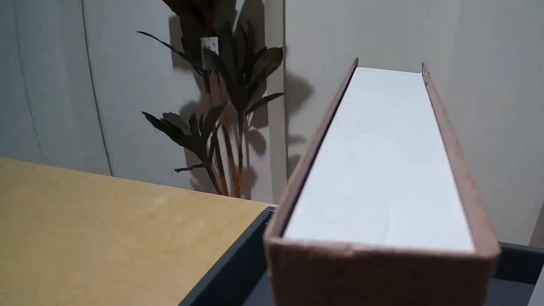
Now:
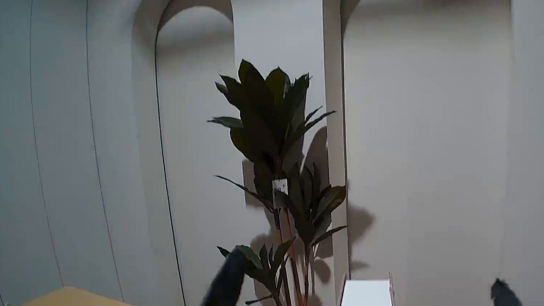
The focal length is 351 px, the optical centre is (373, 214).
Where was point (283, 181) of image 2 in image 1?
[214, 40]
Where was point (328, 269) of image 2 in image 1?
[264, 141]
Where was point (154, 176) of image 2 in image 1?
[74, 41]
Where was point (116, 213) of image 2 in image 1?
[37, 84]
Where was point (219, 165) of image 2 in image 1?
[143, 22]
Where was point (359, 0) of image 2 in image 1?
out of view
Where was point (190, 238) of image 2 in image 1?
[115, 108]
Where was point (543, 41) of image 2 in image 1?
out of view
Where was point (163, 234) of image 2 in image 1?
[86, 105]
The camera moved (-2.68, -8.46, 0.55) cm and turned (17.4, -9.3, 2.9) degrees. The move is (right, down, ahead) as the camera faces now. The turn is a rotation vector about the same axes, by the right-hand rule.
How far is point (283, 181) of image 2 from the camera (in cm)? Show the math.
In image 1: (214, 40)
Lens distortion: too large to triangulate
Depth: about 153.7 cm
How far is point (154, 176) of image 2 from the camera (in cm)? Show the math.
In image 1: (74, 41)
Lens distortion: too large to triangulate
Depth: about 211.0 cm
